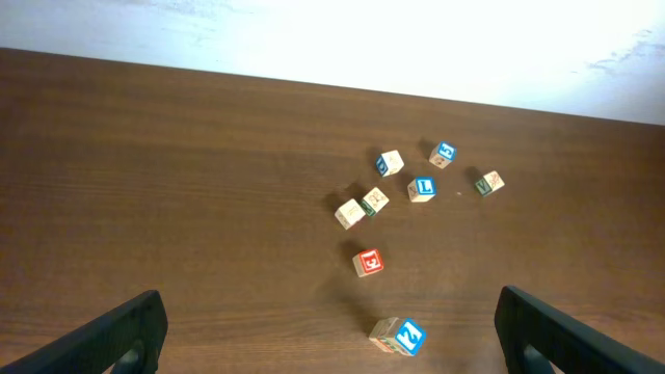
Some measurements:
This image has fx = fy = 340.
the red-faced cube near (368, 263) distance from fingertips ... 386 millimeters
